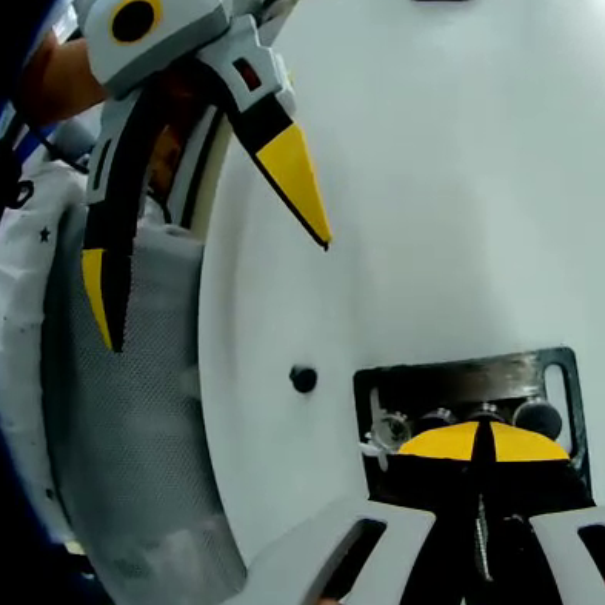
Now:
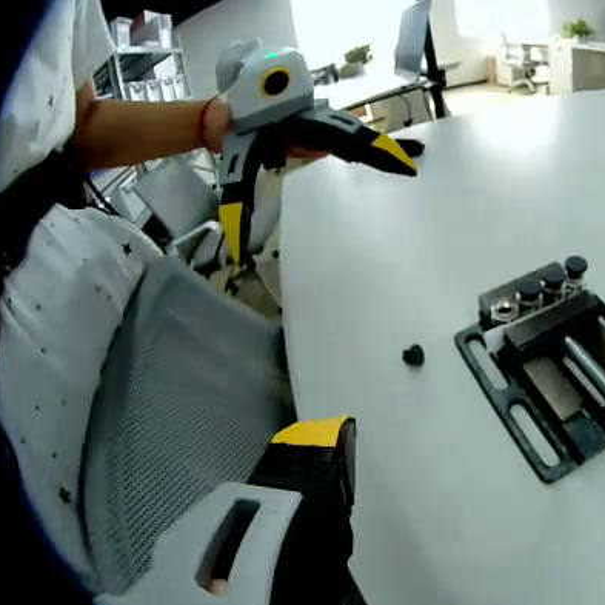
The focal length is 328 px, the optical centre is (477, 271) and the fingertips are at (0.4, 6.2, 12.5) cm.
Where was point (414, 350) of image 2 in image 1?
[305, 374]
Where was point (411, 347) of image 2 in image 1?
[304, 368]
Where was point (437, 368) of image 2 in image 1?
[327, 403]
